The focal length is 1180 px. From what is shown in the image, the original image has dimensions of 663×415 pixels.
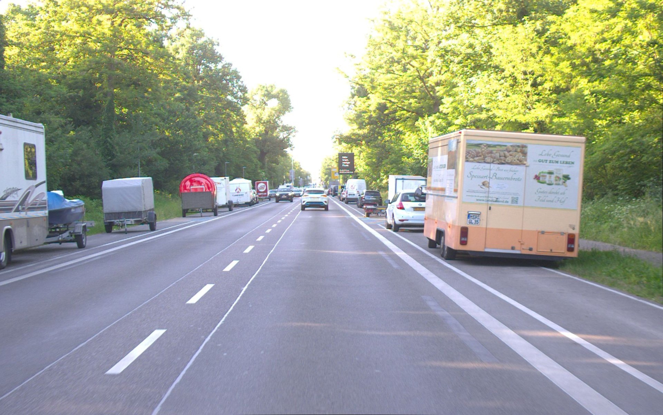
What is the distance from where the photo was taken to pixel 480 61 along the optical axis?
6444 cm

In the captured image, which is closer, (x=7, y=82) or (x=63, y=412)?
(x=63, y=412)

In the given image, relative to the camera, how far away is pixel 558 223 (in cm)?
2367

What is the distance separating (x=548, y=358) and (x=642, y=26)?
31.5 meters

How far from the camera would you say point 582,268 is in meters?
22.5

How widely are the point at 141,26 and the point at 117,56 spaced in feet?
9.35

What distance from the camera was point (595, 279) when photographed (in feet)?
66.6

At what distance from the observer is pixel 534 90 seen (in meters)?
58.0

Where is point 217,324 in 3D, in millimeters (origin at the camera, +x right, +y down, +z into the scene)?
(-1234, 1325, 13069)

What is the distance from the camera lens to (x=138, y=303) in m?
15.5

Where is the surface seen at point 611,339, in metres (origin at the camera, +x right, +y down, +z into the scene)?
(2.88, 1.38, 12.09)

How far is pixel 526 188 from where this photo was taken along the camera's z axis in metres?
23.6

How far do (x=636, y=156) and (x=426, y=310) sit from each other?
25.5 meters

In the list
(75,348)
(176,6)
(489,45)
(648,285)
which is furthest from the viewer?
(176,6)

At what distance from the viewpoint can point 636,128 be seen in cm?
3633

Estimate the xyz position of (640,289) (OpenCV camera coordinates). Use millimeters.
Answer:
(4834, 1333, 18401)

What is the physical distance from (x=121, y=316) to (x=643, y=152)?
91.9 feet

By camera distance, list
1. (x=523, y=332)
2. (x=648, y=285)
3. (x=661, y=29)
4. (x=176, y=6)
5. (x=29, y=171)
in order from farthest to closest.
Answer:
1. (x=176, y=6)
2. (x=661, y=29)
3. (x=29, y=171)
4. (x=648, y=285)
5. (x=523, y=332)

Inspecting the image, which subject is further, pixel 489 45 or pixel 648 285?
pixel 489 45

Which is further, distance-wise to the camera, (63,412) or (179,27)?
(179,27)

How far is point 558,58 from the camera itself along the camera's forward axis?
5633 cm

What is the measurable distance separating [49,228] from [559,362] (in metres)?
18.2

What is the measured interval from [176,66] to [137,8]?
526cm
